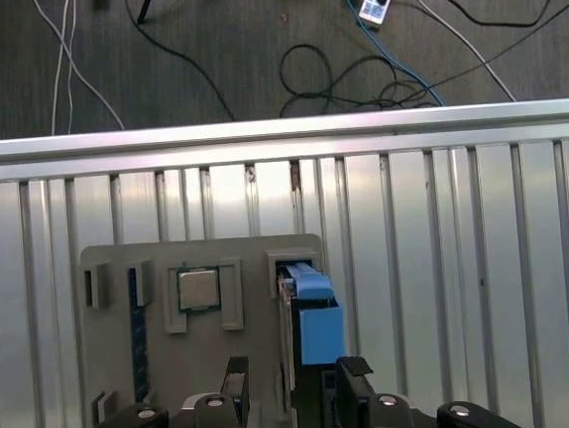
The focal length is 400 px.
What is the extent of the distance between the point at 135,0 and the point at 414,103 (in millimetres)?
916

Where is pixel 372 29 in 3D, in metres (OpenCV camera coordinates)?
(0.271, -0.571, 1.235)

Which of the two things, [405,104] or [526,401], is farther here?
[405,104]

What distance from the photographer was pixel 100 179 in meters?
0.341

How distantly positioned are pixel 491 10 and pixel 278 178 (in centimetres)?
128.3

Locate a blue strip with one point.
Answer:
(135, 328)

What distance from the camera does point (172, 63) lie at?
1.196 metres

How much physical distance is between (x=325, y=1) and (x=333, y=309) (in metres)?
1.255

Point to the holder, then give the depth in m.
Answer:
[253, 253], 0.336 m

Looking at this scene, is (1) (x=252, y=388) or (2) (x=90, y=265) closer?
(2) (x=90, y=265)

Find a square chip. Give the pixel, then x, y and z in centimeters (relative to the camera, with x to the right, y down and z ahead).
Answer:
[197, 291], at (-7.2, 6.4, 32.3)

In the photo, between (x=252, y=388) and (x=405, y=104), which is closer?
(x=252, y=388)

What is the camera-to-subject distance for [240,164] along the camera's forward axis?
13.78 inches

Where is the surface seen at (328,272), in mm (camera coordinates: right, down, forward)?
(39, 52, 348)

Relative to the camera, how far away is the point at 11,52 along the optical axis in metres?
1.178

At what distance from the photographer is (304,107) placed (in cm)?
121.3

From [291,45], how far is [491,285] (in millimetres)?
1051

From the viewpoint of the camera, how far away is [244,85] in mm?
1206

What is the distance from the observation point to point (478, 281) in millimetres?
357

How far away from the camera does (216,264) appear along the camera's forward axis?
13.09 inches
